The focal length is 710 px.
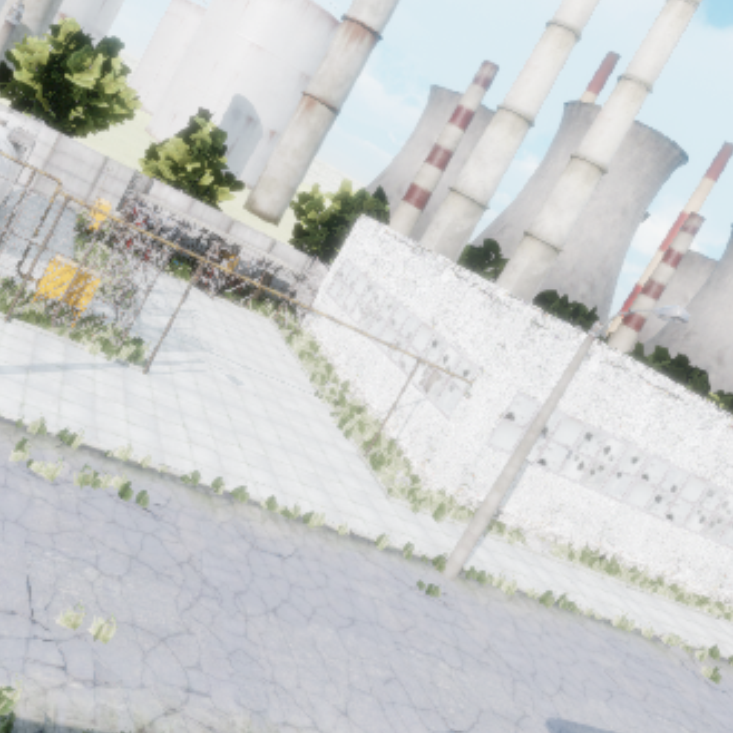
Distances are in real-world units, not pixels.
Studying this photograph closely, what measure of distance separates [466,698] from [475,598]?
527 cm

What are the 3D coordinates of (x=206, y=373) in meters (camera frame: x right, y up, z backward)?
(-6.32, -0.11, -27.72)

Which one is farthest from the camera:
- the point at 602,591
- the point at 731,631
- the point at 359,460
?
the point at 731,631

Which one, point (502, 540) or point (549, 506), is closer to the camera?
point (502, 540)

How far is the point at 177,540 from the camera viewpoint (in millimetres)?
16932

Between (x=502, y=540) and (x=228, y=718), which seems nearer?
(x=228, y=718)

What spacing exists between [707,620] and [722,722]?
10.0 meters

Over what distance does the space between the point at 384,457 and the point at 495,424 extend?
14.9 feet

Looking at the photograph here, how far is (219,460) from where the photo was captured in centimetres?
2167

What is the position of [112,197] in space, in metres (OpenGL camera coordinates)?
(-15.36, 10.26, -40.67)

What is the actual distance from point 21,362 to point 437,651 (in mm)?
13612

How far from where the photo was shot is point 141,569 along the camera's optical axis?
15316 millimetres

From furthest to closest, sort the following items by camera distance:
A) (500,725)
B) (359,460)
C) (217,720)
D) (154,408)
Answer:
1. (359,460)
2. (154,408)
3. (500,725)
4. (217,720)

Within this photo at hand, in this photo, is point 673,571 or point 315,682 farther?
point 673,571

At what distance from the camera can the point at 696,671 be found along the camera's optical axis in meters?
28.3

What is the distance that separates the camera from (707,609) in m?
35.9

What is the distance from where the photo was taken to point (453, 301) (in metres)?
32.2

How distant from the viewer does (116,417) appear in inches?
804

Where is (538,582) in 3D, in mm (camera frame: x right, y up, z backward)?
(5856, -7260, -27452)

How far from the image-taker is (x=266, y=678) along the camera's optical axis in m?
14.7

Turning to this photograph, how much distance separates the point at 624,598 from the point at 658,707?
7709 millimetres

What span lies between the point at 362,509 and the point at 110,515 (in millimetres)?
9982

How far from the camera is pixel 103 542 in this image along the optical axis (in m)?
15.3
